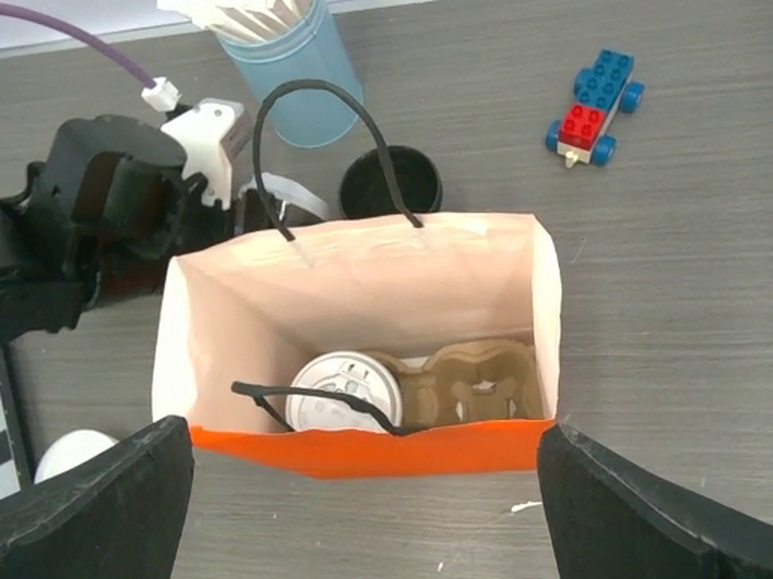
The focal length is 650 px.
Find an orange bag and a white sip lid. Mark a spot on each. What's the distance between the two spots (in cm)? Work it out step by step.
Orange bag: at (381, 285), depth ≈ 44.3 cm
White sip lid: at (350, 374), depth ≈ 49.1 cm
Difference across the image ≈ 6.6 cm
Depth difference = 49.1 − 44.3 = 4.8 cm
Straight-line distance = √(difference across the image² + depth difference²) = √(6.6² + 4.8²) = 8.2 cm
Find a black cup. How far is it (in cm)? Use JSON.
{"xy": [363, 191], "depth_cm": 58.3}
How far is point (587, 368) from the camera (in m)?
0.575
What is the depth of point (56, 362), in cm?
71.0
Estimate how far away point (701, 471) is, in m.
0.530
